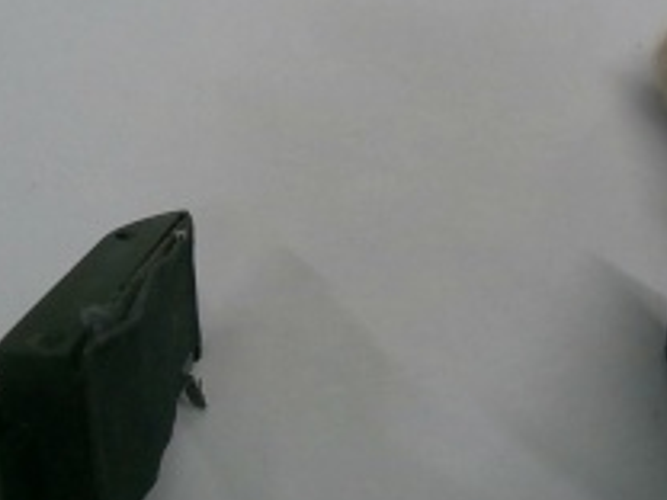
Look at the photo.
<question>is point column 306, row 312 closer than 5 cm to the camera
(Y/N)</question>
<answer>N</answer>
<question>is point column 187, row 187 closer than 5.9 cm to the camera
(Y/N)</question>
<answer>N</answer>
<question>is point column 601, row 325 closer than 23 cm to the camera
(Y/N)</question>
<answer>Y</answer>
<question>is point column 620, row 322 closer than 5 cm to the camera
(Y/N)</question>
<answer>N</answer>
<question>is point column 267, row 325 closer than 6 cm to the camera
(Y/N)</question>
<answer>N</answer>
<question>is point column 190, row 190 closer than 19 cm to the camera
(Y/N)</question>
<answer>Y</answer>
